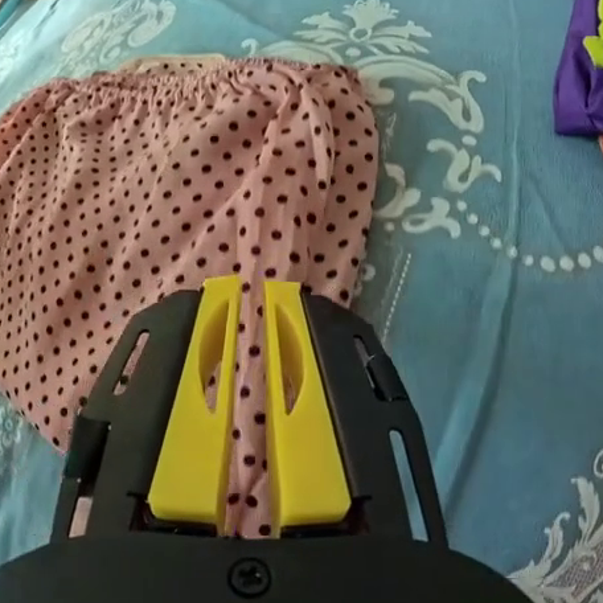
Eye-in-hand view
Question: depth of the spot at column 83, row 74
A. 29.2 centimeters
B. 129.0 centimeters
C. 78.7 centimeters
D. 48.0 centimeters
Answer: D

Question: At what distance from the camera does the spot at column 429, row 4 appear?
A. 54.0 centimeters
B. 36.9 centimeters
Answer: B

Question: I'd like the distance from the camera to the spot at column 243, row 225.
A. 13.4 centimeters
B. 60.5 centimeters
C. 28.4 centimeters
D. 6.3 centimeters
Answer: C

Question: Depth reading at the spot at column 195, row 232?
A. 16.4 centimeters
B. 31.0 centimeters
Answer: B

Question: Give me the range from the camera to the spot at column 471, row 243.
A. 28.0 centimeters
B. 16.5 centimeters
Answer: A

Question: Which lies at a shorter distance from the camera: the spot at column 400, row 87 or the spot at column 485, row 377?
A. the spot at column 400, row 87
B. the spot at column 485, row 377
Answer: B

Question: how far away is the spot at column 471, row 243 from the spot at column 400, row 87
A. 18.5 centimeters
B. 2.0 centimeters
C. 8.8 centimeters
D. 4.2 centimeters
Answer: A

